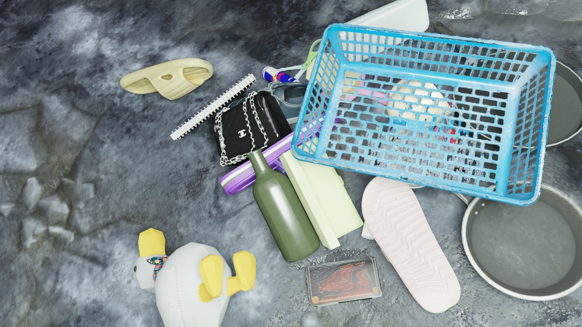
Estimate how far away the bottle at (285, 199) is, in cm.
74.9
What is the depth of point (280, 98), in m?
0.871
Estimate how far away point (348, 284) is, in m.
0.716
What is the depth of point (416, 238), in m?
0.673
